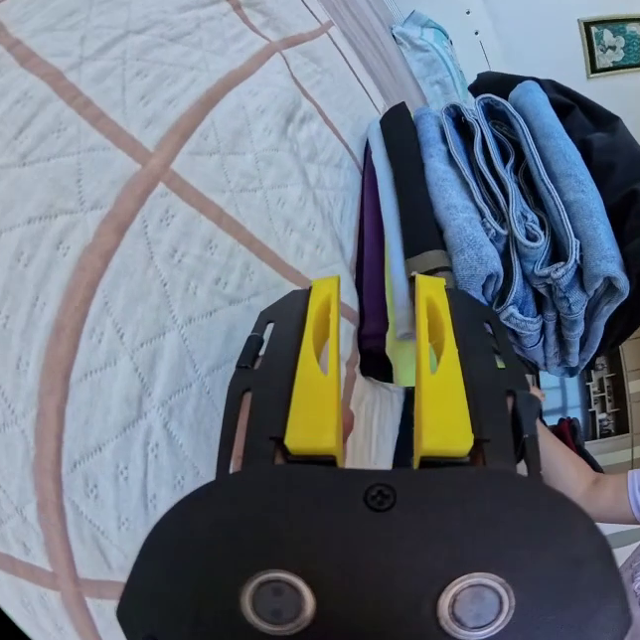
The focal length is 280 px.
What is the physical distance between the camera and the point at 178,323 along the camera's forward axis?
0.511 feet

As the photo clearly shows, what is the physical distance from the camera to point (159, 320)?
0.147 meters

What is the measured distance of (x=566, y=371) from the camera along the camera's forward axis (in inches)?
9.48

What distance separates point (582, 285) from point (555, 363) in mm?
113

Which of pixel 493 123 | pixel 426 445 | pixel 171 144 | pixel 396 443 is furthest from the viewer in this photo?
pixel 396 443

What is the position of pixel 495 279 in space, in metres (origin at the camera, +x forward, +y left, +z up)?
(0.190, -0.138, 0.030)

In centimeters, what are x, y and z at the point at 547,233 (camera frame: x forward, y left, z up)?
(16.9, -18.4, 6.7)

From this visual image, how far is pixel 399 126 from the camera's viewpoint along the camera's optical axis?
0.252 m

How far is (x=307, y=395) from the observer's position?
79 mm

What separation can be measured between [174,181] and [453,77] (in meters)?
1.719

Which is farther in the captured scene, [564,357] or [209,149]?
[564,357]

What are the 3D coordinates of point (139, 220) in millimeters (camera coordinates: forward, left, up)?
(138, 107, 53)

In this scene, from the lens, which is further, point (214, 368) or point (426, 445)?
point (214, 368)

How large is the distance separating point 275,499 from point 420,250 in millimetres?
200

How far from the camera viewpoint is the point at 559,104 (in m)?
0.158

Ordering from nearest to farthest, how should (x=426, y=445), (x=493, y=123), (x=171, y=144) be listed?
(x=426, y=445)
(x=171, y=144)
(x=493, y=123)

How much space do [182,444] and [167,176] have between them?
0.161 meters

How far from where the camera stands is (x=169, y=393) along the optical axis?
0.147m

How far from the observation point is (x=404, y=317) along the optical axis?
0.695 ft

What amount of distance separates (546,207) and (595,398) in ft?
18.540

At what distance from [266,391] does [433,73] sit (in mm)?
1713

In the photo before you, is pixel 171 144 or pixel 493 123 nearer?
pixel 171 144

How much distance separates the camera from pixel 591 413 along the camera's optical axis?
123.24 inches
